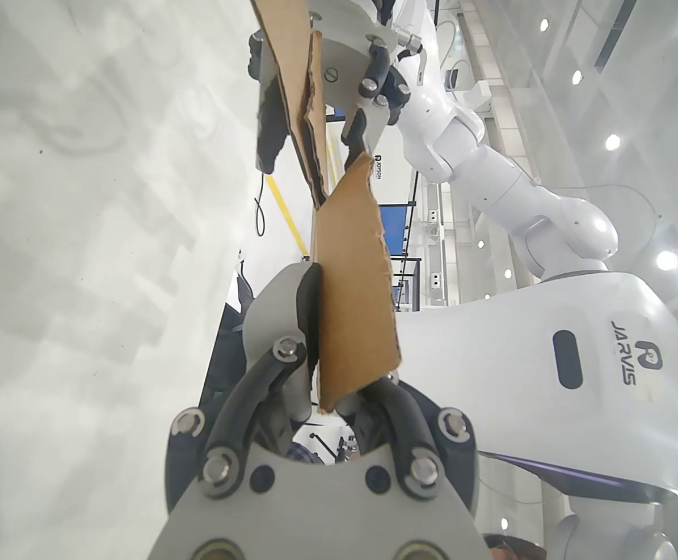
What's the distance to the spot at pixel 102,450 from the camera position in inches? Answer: 7.6in
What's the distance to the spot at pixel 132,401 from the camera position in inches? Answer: 8.9in
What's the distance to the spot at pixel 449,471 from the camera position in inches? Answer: 2.5in
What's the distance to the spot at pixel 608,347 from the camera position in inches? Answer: 11.7in
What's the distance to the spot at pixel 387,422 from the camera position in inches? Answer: 2.8in
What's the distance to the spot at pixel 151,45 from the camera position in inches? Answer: 9.1in
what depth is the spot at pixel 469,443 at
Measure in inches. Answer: 2.7in
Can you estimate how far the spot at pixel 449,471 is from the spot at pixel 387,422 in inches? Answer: 0.7in
